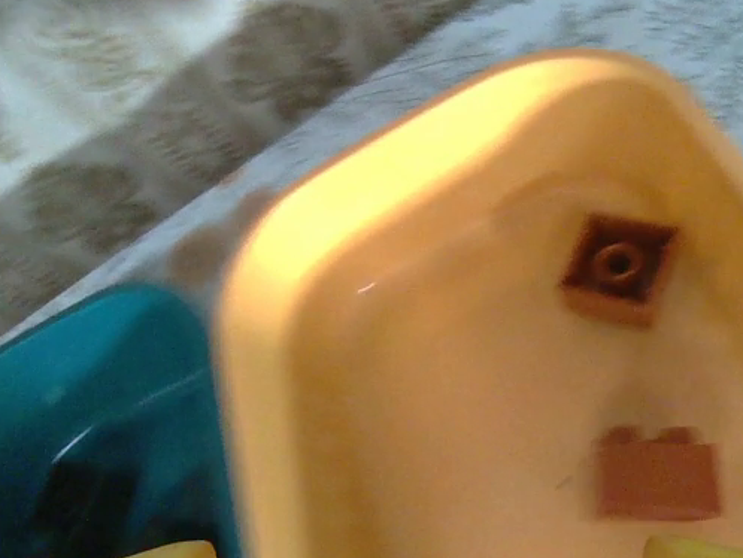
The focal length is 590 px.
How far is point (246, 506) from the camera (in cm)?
16.9
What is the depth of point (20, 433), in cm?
26.6
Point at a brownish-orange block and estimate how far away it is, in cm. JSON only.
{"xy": [663, 478], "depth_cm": 16.0}
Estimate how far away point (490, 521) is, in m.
0.203
